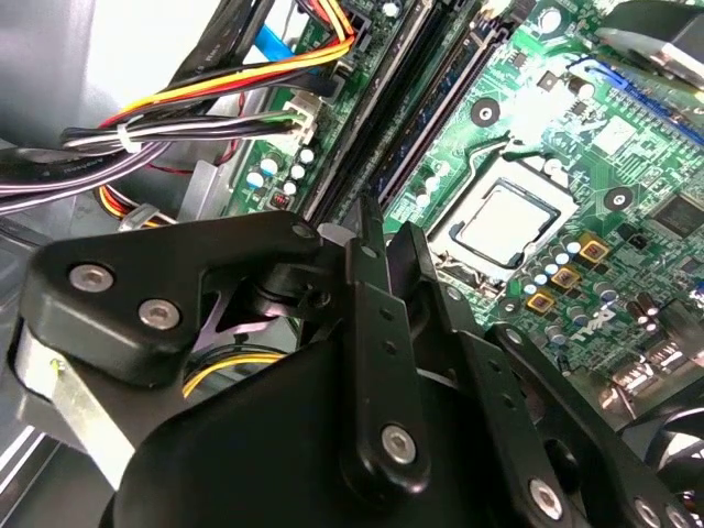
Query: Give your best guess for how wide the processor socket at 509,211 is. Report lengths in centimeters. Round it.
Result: Around 5 cm
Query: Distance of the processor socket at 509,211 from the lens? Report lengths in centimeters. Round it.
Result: Around 20 cm
